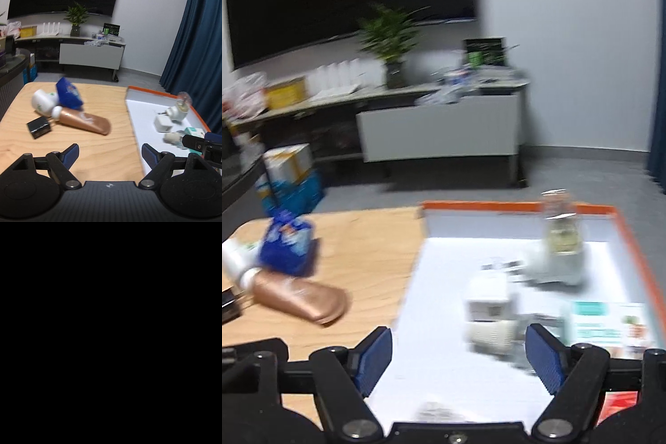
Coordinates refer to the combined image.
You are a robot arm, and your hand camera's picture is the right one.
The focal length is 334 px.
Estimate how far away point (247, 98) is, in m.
1.298
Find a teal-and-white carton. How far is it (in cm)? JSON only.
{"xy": [603, 323], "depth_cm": 24.2}
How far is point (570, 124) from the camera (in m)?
1.614
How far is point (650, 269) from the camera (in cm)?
93.1
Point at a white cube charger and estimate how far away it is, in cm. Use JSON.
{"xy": [487, 303], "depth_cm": 28.3}
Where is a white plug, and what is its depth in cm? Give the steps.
Pixel: (554, 267)
Edges: (524, 260), (585, 265)
Span in the image = √((585 - 524)² + (265 - 260)²) = 61 px
Actual span ≈ 5.9 cm
Distance = focal length × actual span / span in the image = 334 × 5.9 / 61 = 32.3 cm
